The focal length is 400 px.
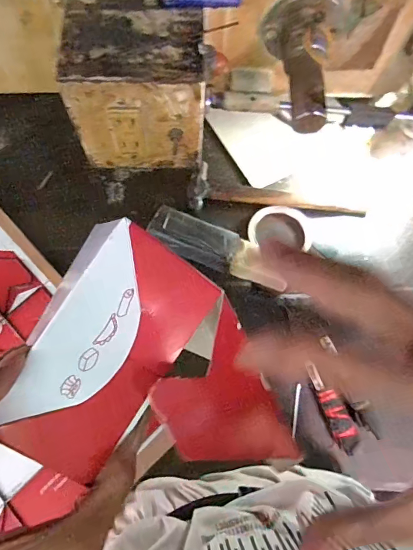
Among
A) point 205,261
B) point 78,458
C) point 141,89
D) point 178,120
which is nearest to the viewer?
point 78,458

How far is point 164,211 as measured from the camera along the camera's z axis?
58.5 cm

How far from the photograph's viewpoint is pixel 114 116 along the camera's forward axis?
359 mm

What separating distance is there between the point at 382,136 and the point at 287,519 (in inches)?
18.41

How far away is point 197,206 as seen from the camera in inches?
24.02

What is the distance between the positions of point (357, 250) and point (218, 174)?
240 mm

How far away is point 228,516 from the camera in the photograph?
0.390 metres

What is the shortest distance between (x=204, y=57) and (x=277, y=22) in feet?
0.325

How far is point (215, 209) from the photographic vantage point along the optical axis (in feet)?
2.030

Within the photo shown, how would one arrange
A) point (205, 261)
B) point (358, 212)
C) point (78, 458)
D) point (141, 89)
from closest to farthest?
1. point (78, 458)
2. point (141, 89)
3. point (205, 261)
4. point (358, 212)

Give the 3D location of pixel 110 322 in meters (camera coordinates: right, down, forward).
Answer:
(-0.048, 0.024, 0.195)

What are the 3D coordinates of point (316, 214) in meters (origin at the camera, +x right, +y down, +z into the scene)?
(0.165, -0.092, 0.633)

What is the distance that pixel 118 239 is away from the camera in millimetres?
192

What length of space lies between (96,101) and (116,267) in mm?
211

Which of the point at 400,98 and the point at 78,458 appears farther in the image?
the point at 400,98

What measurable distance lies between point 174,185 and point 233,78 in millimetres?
210

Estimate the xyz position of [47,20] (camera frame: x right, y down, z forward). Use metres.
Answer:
(-0.150, -0.238, 0.367)

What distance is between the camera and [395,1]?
1.225 feet

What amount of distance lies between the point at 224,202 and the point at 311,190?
0.147m

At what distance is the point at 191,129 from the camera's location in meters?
0.380

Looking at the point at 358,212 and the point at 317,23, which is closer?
the point at 317,23

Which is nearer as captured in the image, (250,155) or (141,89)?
(141,89)

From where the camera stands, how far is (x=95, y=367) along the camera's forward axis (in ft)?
0.634
